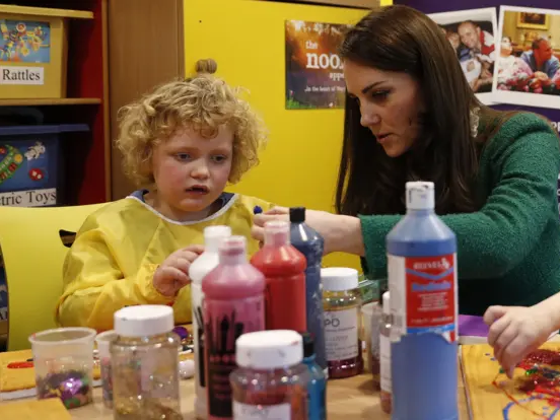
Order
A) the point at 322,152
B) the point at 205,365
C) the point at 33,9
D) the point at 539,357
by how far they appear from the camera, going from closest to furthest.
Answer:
the point at 205,365, the point at 539,357, the point at 33,9, the point at 322,152

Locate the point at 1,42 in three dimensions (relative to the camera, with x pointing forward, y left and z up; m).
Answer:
(2.67, 0.93, 0.56)

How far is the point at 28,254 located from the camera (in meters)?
1.87

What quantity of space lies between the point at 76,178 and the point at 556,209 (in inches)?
73.7

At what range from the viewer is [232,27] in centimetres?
286

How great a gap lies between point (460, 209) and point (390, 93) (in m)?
0.30

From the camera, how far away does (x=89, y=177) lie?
9.78 ft

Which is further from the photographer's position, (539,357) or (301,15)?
(301,15)

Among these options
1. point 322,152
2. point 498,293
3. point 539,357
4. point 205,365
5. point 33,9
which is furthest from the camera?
point 322,152

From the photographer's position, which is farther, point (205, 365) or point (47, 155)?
point (47, 155)

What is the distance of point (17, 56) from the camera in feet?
8.95

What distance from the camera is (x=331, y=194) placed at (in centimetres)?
324

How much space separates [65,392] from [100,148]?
6.10 feet

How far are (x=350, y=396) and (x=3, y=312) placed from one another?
1.92 metres

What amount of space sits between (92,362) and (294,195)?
194cm

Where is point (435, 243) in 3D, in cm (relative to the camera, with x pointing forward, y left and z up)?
(91, -18, -4)

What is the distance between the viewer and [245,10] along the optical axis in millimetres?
2881

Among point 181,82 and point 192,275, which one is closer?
point 192,275

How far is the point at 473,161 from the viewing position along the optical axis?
1.78 meters

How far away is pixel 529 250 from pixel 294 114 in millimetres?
1667

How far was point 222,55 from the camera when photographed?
112 inches

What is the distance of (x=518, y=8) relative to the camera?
3.05 metres

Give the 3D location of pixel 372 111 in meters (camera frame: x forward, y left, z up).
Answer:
(1.77, -0.21, 0.22)
